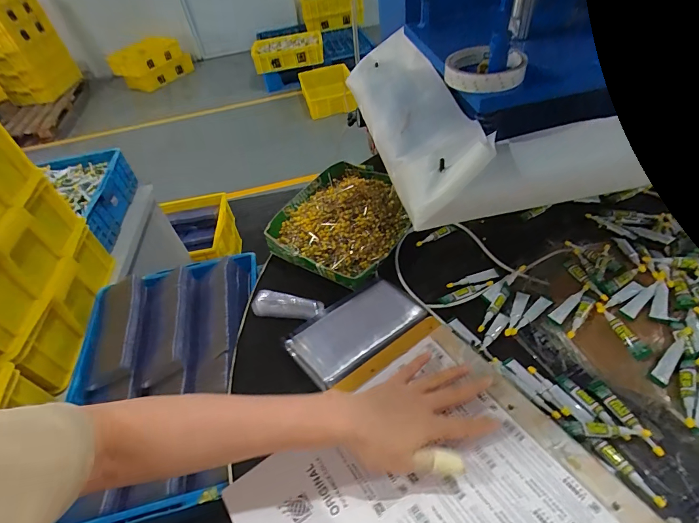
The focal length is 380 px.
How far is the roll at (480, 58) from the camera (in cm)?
41.4
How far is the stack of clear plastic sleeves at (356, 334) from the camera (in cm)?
48.4
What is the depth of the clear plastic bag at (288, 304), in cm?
52.1
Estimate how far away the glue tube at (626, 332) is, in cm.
45.1
